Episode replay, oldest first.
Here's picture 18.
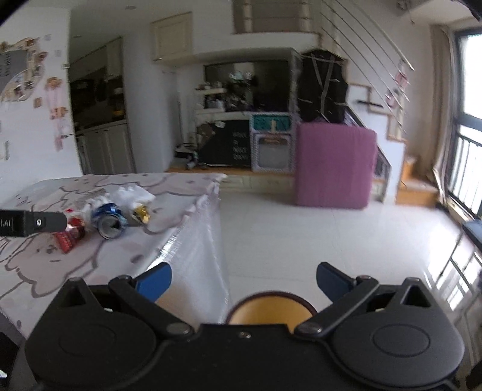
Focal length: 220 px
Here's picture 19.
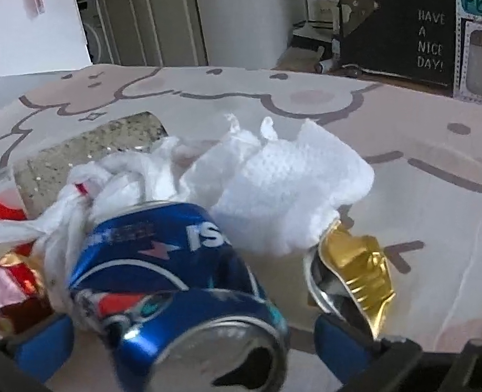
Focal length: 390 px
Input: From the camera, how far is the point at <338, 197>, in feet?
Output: 0.6 feet or so.
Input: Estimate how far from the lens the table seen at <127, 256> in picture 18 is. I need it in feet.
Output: The table seen at <127, 256> in picture 18 sits about 1.2 feet away.
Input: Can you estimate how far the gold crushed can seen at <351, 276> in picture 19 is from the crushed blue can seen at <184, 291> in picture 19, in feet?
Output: approx 0.3 feet
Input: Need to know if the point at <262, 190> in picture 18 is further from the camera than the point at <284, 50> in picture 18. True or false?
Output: True
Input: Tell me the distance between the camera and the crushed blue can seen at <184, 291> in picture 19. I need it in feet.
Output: The crushed blue can seen at <184, 291> in picture 19 sits about 0.4 feet away.
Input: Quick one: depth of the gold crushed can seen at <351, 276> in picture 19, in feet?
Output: It's roughly 0.6 feet from the lens.
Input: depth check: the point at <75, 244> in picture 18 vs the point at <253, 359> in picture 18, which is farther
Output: That would be the point at <75, 244> in picture 18.
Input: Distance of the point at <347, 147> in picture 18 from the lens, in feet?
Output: 5.7 feet from the camera.
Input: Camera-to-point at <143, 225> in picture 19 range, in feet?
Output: It's about 0.5 feet away.
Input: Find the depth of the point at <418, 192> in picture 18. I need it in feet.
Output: Roughly 6.3 feet.
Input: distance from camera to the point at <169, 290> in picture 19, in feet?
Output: 0.4 feet or so.
